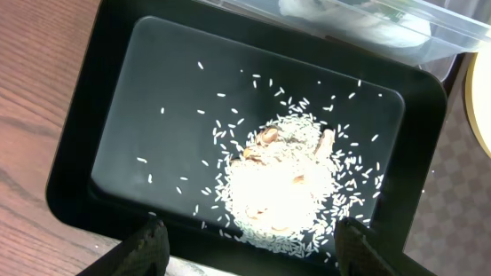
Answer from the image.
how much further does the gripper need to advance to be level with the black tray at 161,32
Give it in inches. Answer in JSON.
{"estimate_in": 7.5}
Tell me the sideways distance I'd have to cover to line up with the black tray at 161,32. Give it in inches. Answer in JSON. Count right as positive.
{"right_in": -3.0}
